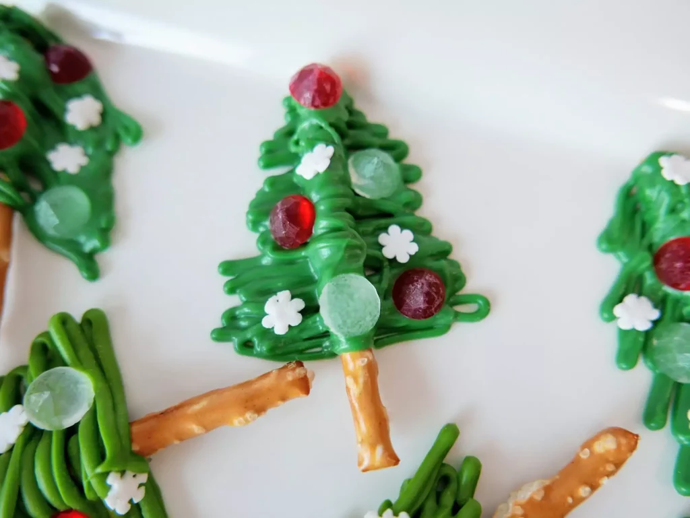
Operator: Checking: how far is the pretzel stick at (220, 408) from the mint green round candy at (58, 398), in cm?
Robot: 3.0
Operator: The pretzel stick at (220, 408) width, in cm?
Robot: 0.7
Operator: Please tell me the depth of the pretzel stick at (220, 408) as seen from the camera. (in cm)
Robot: 16.1
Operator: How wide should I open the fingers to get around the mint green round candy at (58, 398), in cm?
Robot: 1.4
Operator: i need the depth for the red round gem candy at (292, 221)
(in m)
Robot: 0.170
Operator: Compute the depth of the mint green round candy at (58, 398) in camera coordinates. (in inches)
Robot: 6.3
